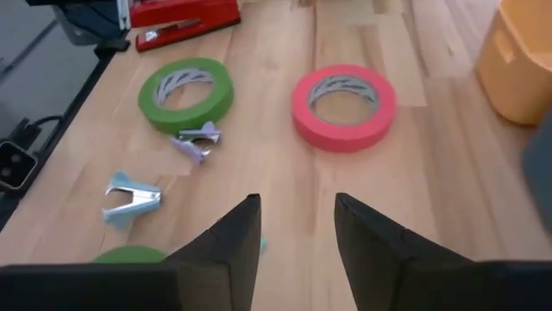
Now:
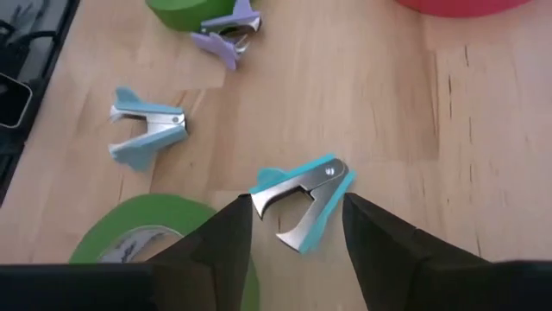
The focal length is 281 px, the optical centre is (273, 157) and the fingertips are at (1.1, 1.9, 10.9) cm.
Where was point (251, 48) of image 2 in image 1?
[211, 153]
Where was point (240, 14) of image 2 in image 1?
[206, 130]
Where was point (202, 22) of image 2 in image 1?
[180, 131]
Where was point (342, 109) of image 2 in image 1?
[263, 198]
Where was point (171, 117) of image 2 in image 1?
[150, 193]
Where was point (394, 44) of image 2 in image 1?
[297, 162]
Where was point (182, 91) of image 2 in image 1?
[159, 175]
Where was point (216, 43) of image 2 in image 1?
[188, 149]
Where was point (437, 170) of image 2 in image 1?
[312, 241]
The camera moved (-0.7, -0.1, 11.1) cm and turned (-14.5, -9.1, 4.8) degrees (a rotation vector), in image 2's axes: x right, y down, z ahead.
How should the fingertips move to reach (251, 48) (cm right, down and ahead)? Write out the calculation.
In image 1: (211, 153)
Lens distortion: small
With the camera's turn undone = (211, 153) rotated by (14.5, 9.1, -4.8) degrees = (252, 84)
Disparity in y = 84 - 48 = 36 px
Pixels from centre = 84 - 157 = -73 px
Depth = (focal length * move down - pixels from centre * move ahead) / disparity = (281 * (-0.1) - (-73) * 11.1) / 36 = (-28.1 - (-810.3)) / 36 = 782.2 / 36 = 21.7 cm
Right of the camera = (x - centre x) * depth / focal length = (251 - 273) * 21.7 / 281 = -1.7 cm
Down from the camera = (y - centre y) * depth / focal length = (48 - 157) * 21.7 / 281 = -8.4 cm
From the fingertips = (right, down, depth) - fingertips = (-1.7, -8.4, 21.7) - (1.1, 1.9, 10.9) = (-2.8, -10.3, 10.8) cm
Between the fingers? no
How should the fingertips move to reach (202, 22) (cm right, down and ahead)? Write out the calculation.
In image 1: (180, 131)
Lens distortion: small
With the camera's turn undone = (180, 131) rotated by (14.5, 9.1, -4.8) degrees = (219, 65)
Disparity in y = 65 - 22 = 43 px
Pixels from centre = 65 - 157 = -92 px
Depth = (focal length * move down - pixels from centre * move ahead) / disparity = (281 * (-0.1) - (-92) * 11.1) / 43 = (-28.1 - (-1021.2)) / 43 = 993.1 / 43 = 23.1 cm
Right of the camera = (x - centre x) * depth / focal length = (202 - 273) * 23.1 / 281 = -5.8 cm
Down from the camera = (y - centre y) * depth / focal length = (22 - 157) * 23.1 / 281 = -11.1 cm
From the fingertips = (right, down, depth) - fingertips = (-5.8, -11.1, 23.1) - (1.1, 1.9, 10.9) = (-6.9, -13.0, 12.2) cm
Between the fingers? no
